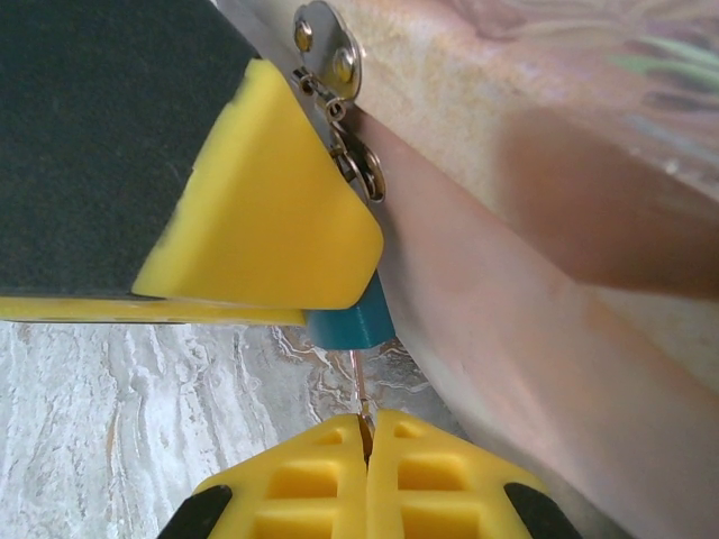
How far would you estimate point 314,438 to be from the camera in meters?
0.078

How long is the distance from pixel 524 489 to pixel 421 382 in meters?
0.087

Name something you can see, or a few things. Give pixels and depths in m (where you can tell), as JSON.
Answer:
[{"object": "padlock", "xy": [351, 319], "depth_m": 0.083}, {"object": "thin key", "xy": [357, 387]}]

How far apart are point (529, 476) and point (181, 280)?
5.6cm

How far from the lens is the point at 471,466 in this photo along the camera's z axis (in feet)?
0.219

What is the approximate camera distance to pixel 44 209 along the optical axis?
49mm

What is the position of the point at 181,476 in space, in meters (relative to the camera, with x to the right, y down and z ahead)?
(-0.062, 0.071, 0.150)

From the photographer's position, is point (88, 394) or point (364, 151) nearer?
point (364, 151)

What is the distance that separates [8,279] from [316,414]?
0.382 ft

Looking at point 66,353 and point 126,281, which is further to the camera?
point 66,353

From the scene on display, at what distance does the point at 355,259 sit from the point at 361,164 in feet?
0.068

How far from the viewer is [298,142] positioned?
0.209 ft

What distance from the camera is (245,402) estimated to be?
0.160m

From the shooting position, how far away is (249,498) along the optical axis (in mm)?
61

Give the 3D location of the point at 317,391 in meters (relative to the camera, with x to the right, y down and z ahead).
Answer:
(-0.015, 0.043, 0.155)

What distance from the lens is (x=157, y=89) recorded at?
54 millimetres

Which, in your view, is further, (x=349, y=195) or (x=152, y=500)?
(x=152, y=500)

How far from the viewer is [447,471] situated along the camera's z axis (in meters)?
0.071
